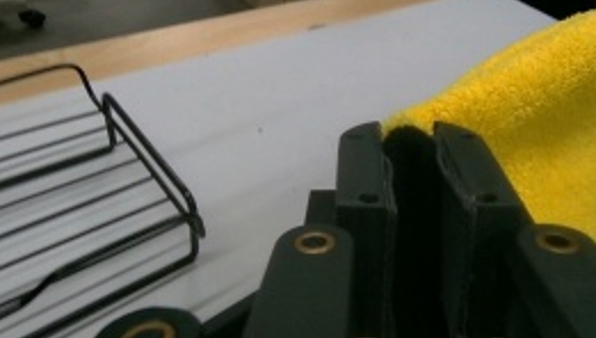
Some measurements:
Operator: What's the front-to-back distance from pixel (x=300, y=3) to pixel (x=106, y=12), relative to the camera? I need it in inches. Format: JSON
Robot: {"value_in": 46.3}
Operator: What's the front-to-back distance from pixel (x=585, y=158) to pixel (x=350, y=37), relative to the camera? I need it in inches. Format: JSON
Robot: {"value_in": 13.5}
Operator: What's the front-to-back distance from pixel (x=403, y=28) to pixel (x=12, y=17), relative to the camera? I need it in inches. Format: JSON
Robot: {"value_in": 45.5}
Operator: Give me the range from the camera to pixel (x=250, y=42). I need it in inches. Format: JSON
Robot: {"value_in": 19.1}
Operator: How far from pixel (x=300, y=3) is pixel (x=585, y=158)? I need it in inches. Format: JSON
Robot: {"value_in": 18.7}
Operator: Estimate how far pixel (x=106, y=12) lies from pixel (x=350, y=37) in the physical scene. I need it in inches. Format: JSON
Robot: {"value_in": 59.0}
